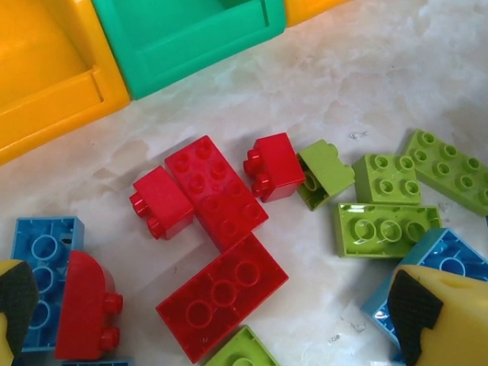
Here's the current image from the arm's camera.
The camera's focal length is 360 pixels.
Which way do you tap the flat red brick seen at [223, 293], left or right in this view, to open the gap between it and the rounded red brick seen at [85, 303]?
Right
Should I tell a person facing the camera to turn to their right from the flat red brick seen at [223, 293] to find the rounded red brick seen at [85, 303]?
Yes
